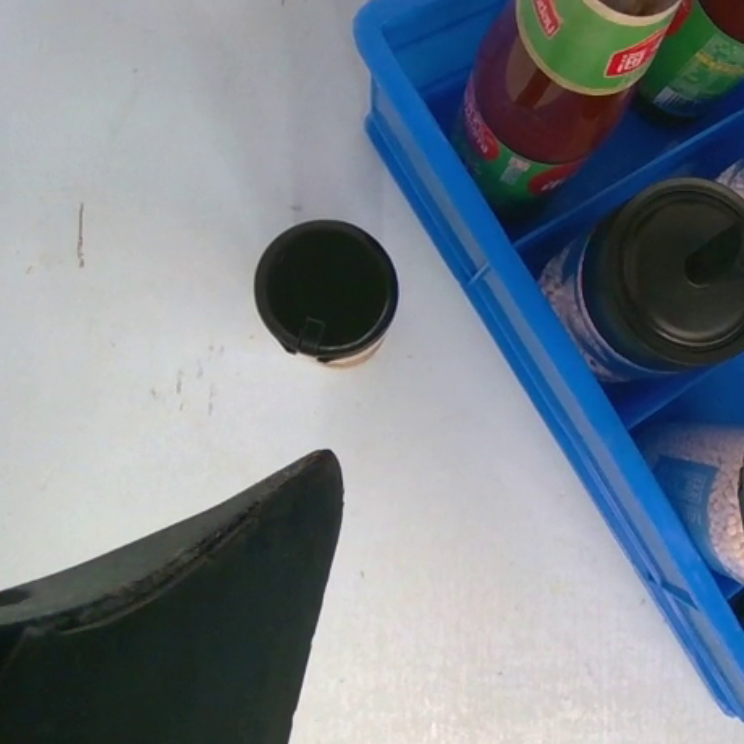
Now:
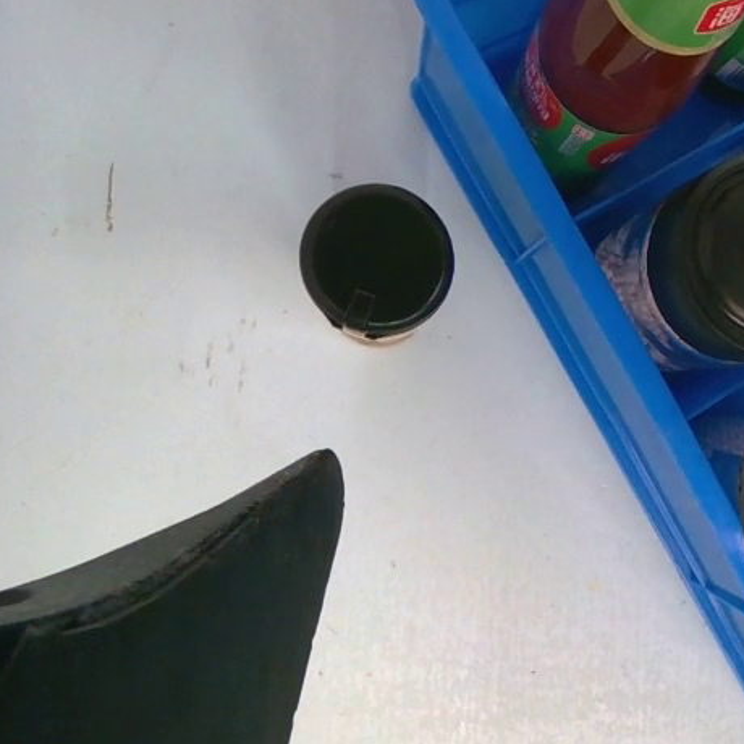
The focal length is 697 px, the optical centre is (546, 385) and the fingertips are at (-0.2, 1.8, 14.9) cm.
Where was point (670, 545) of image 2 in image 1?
[627, 547]
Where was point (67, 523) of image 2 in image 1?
[47, 542]
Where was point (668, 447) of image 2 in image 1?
[610, 454]
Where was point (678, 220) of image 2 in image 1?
[604, 244]
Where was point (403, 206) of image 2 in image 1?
[349, 240]
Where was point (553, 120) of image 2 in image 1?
[492, 153]
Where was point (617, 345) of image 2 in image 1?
[558, 360]
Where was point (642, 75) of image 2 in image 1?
[569, 110]
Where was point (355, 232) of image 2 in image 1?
[304, 265]
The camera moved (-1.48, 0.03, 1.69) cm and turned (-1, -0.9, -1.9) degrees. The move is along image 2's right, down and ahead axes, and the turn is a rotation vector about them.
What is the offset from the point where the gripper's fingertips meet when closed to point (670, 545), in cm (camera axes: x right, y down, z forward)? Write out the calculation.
Same point in image 1: (627, 547)
Lens distortion: small
Corrected for the turn = (627, 547) rotated by (1, 0.9, 1.9) degrees = (633, 537)
Disparity in x = 633 − 670 = -37 px
Pixels from centre = 633 − 546 = 87 px
Depth = (focal length × move right − pixels from centre × move ahead) / disparity = (697 × (-1.48) − 87 × 1.69) / (-37) = (-1031.56 − 147.03) / (-37) = -1178.59 / (-37) = 31.9 cm
Right of the camera = (x − centre x) × depth / focal length = (670 − 546) × 31.9 / 697 = 5.7 cm
Down from the camera = (y − centre y) × depth / focal length = (545 − 385) × 31.9 / 697 = 7.3 cm
Offset = (right, down, depth) − fingertips = (5.7, 7.3, 31.9) − (-0.2, 1.8, 14.9) = (5.9, 5.5, 17.0) cm
Would the fingertips close on that exact spot? no
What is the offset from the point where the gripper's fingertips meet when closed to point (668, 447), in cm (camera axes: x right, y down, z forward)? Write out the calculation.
Same point in image 1: (610, 454)
Lens distortion: small
Corrected for the turn = (610, 454) rotated by (1, 0.9, 1.9) degrees = (619, 444)
Disparity in x = 619 − 668 = -49 px
Pixels from centre = 619 − 546 = 73 px
Depth = (focal length × move right − pixels from centre × move ahead) / disparity = (697 × (-1.48) − 73 × 1.69) / (-49) = (-1031.56 − 123.37) / (-49) = -1154.93 / (-49) = 23.6 cm
Right of the camera = (x − centre x) × depth / focal length = (668 − 546) × 23.6 / 697 = 4.1 cm
Down from the camera = (y − centre y) × depth / focal length = (447 − 385) × 23.6 / 697 = 2.1 cm
Offset = (right, down, depth) − fingertips = (4.1, 2.1, 23.6) − (-0.2, 1.8, 14.9) = (4.3, 0.3, 8.7) cm
Would the fingertips close on that exact spot? no
